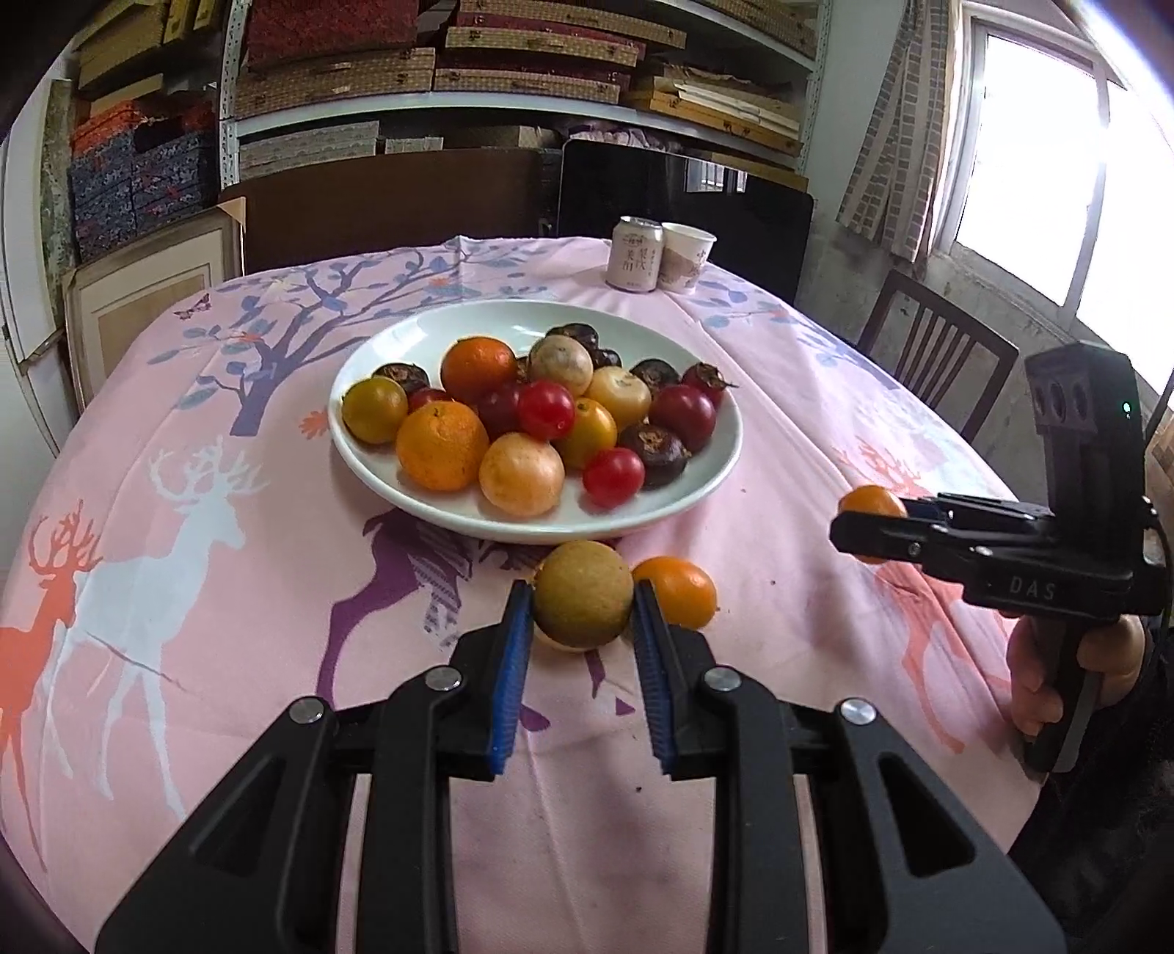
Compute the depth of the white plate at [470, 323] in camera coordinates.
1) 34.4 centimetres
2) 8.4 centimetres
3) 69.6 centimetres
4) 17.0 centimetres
1)

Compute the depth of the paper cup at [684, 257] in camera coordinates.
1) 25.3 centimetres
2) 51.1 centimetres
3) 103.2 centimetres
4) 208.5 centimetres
2)

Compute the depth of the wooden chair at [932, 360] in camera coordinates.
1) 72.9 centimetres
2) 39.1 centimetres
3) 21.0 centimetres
1)

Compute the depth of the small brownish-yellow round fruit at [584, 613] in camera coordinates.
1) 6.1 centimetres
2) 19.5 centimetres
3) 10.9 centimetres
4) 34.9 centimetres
3)

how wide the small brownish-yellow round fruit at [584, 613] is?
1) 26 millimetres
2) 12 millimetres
1)

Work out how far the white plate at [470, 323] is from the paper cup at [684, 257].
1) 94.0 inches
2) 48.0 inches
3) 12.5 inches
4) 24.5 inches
3)

